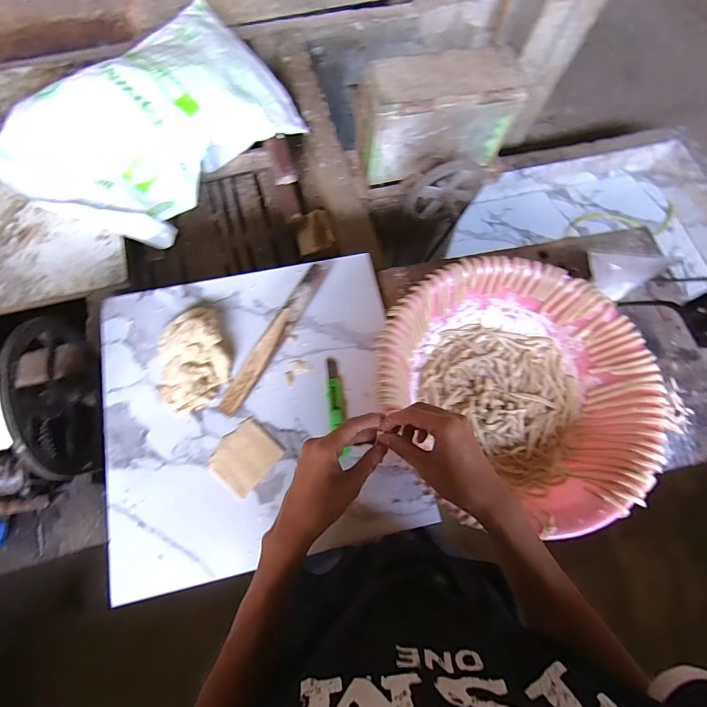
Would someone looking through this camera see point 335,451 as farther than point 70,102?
No

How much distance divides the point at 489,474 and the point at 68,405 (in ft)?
2.19

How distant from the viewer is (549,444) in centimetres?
67.5

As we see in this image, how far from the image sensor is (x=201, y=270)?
1173mm

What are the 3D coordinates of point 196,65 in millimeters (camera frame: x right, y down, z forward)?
(-374, -684, 939)

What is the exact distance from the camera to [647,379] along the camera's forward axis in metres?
0.61

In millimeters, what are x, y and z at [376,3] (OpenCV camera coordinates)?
(83, -1251, 1414)

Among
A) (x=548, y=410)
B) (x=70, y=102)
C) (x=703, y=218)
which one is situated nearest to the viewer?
(x=548, y=410)

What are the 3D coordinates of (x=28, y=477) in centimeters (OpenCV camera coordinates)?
(-48.7, 18.6, 59.2)

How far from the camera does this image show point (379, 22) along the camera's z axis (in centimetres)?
140.2

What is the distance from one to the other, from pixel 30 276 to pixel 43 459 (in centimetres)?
57.9

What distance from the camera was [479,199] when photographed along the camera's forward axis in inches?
72.60

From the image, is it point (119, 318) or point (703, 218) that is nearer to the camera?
point (119, 318)

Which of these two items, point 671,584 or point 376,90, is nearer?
point 376,90

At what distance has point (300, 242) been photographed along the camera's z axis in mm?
1207

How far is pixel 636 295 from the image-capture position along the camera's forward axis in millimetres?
806

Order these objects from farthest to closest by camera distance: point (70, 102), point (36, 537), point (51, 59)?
point (51, 59), point (70, 102), point (36, 537)

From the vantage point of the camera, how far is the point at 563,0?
137.6 centimetres

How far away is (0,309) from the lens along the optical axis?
928 millimetres

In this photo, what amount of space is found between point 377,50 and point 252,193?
2.463ft

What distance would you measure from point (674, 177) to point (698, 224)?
271 millimetres

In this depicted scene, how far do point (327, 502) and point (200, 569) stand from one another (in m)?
0.33

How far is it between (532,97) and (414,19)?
0.64 meters
